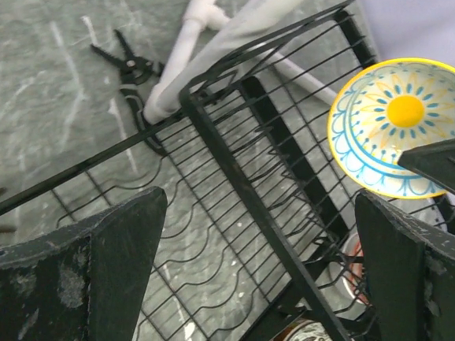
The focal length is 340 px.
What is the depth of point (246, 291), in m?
0.47
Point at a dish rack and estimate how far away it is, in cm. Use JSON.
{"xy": [286, 264], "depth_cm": 23.4}
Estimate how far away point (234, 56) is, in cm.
24.0
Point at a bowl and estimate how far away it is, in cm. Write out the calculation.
Position in the image: (412, 104)
Endpoints: (359, 184), (450, 67)
Size in pixels = sqrt((450 - 359)^2 + (184 - 67)^2) = 148 px
True size ≈ 11.7 cm
Distance = focal length * true size / size in pixels = 340 * 11.7 / 148 = 26.9 cm
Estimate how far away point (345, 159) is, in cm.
29.4
